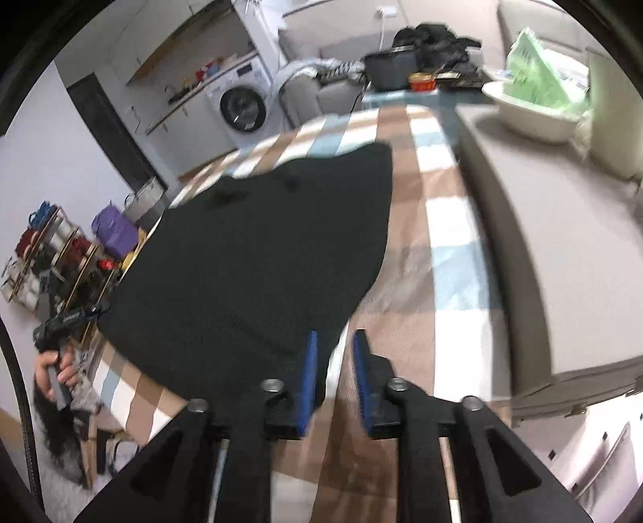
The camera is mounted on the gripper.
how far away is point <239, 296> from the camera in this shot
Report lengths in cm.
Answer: 23.8 centimeters, roughly.
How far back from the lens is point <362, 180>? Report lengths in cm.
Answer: Close to 28.8 centimeters.
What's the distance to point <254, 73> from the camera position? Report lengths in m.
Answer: Close to 1.680 meters.
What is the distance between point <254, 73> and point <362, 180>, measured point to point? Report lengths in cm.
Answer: Straight line: 241.2 centimeters.
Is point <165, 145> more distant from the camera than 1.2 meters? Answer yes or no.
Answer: Yes.
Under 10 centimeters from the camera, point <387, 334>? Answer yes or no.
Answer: No.
